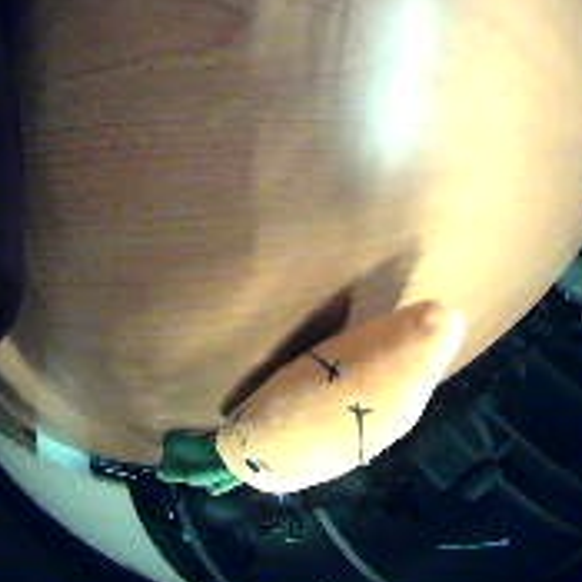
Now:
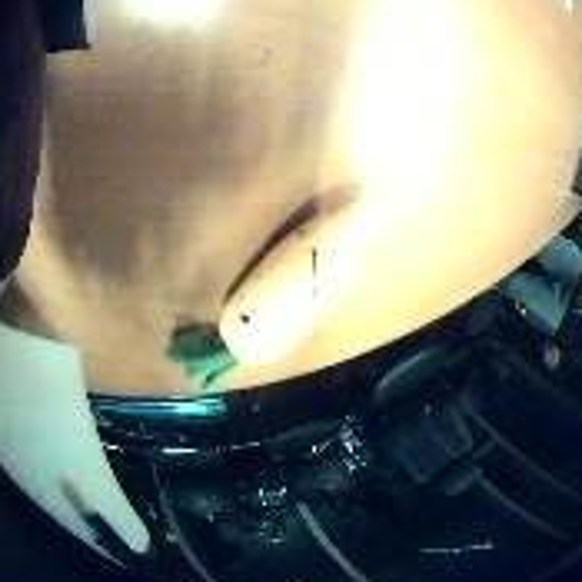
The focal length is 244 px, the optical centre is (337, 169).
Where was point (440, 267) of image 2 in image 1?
[496, 309]
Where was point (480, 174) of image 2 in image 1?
[552, 194]
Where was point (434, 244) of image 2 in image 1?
[496, 289]
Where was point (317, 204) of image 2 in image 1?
[355, 291]
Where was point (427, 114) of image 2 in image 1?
[517, 121]
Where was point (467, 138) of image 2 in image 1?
[549, 149]
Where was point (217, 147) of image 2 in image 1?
[145, 224]
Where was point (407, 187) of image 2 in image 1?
[483, 233]
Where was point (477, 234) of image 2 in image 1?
[536, 262]
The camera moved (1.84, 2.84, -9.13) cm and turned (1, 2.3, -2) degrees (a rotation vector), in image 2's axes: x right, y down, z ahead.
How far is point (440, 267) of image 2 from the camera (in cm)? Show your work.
Same point in image 1: (496, 309)
Lens distortion: too large to triangulate
Depth by eye ≈ 31.3 cm
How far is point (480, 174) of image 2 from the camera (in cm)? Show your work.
Same point in image 1: (552, 194)
Lens distortion: too large to triangulate
Depth by eye ≈ 29.0 cm
